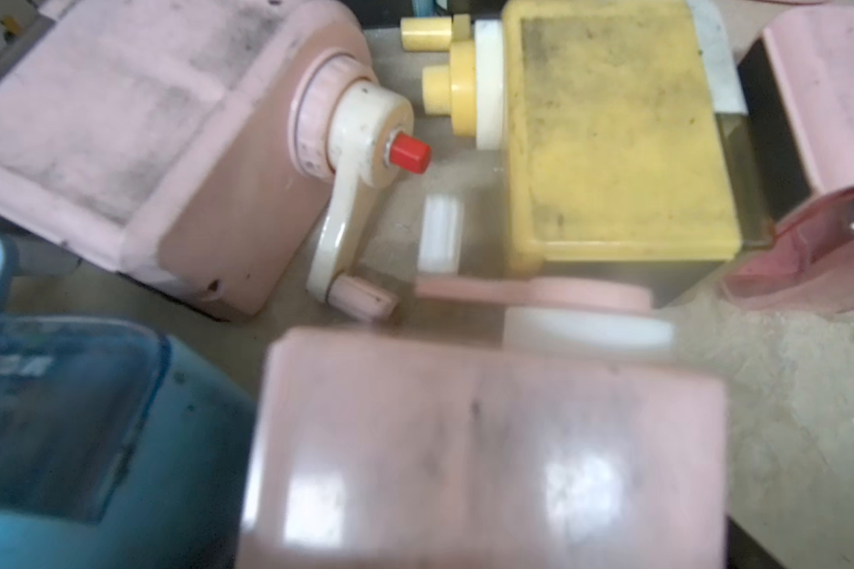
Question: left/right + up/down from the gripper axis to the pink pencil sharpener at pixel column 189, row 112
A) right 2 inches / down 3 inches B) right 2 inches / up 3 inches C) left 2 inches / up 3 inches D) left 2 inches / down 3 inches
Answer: C

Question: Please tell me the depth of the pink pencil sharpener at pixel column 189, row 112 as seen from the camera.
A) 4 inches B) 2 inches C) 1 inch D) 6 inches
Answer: A

